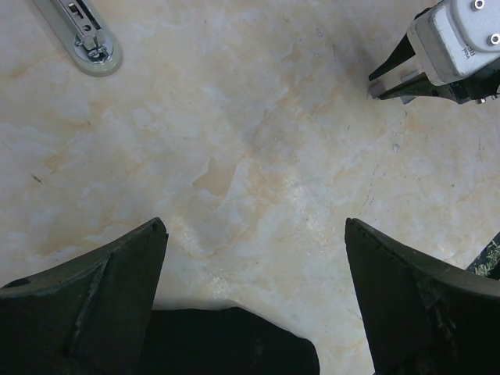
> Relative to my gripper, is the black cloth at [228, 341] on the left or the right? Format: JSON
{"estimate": "left"}
